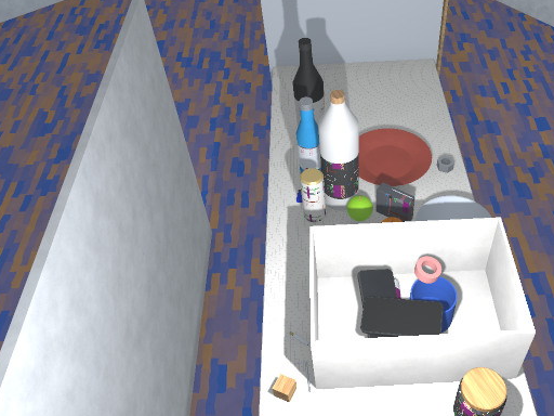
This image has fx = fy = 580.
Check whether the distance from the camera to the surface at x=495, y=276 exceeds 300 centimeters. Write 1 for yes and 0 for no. 0
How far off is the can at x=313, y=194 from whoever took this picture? 130.1 centimeters.
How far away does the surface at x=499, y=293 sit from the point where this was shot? 112.2 centimeters.
